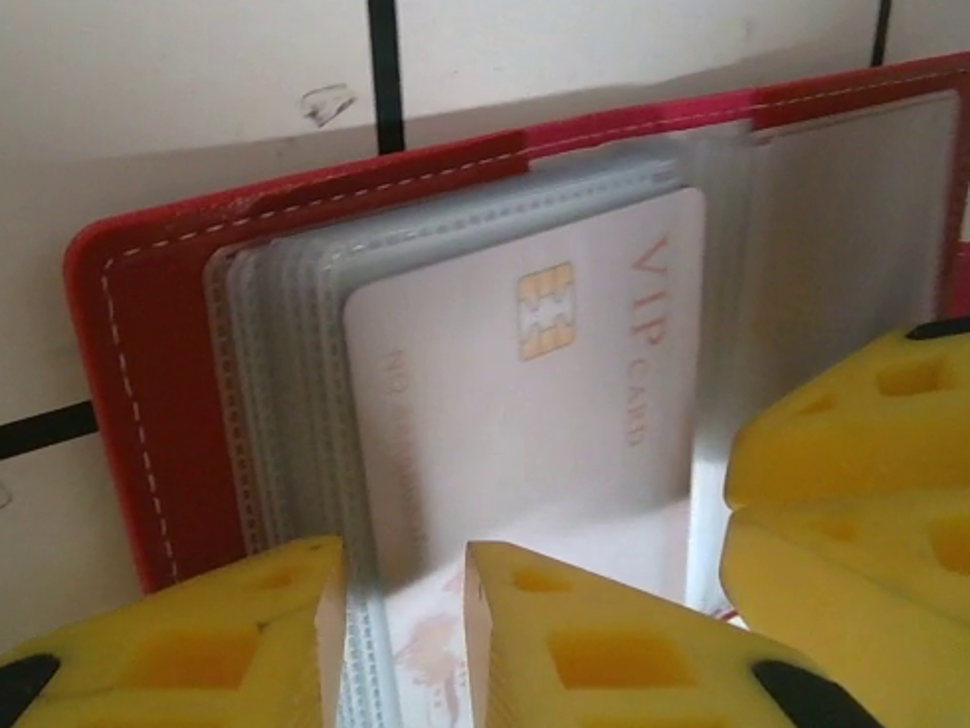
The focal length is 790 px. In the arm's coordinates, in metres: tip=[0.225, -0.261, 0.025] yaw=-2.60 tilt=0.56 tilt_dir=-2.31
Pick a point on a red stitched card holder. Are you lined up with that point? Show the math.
Red stitched card holder: pixel (830, 177)
Going straight down, the gripper lands at: (392, 562)
Offset right in the picture ≈ 0.085 m
Offset up in the picture ≈ 0.040 m
Picture right, in the arm's axes = (cos(yaw), sin(yaw)) = (cos(-2.60), sin(-2.60)) = (-0.857, -0.516)
Picture up, in the arm's axes = (-sin(yaw), cos(yaw)) = (0.516, -0.857)
Move = offset right * picture right + offset up * picture up = 0.085 * (-0.857, -0.516) + 0.040 * (0.516, -0.857) = (-0.052, -0.078) m
Goal = tip + move = (0.225, -0.261) + (-0.052, -0.078) = (0.173, -0.339) m
Length of the move = sqrt((-0.052)^2 + (-0.078)^2) = 0.094 m
Lined up (within 0.02 m)? 0.094 >= 0.02, so no
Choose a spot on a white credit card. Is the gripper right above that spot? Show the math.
White credit card: pixel (523, 370)
Going straight down, the gripper lands at: (392, 562)
Offset right in the picture ≈ 0.019 m
Offset up in the picture ≈ 0.022 m
Picture right, in the arm's axes = (cos(yaw), sin(yaw)) = (cos(-2.60), sin(-2.60)) = (-0.857, -0.516)
Picture up, in the arm's axes = (-sin(yaw), cos(yaw)) = (0.516, -0.857)
Move = offset right * picture right + offset up * picture up = 0.019 * (-0.857, -0.516) + 0.022 * (0.516, -0.857) = (-0.005, -0.029) m
Goal = tip + move = (0.225, -0.261) + (-0.005, -0.029) = (0.220, -0.290) m
Length of the move = sqrt((-0.005)^2 + (-0.029)^2) = 0.029 m
Lined up (within 0.02 m)? 0.029 >= 0.02, so no
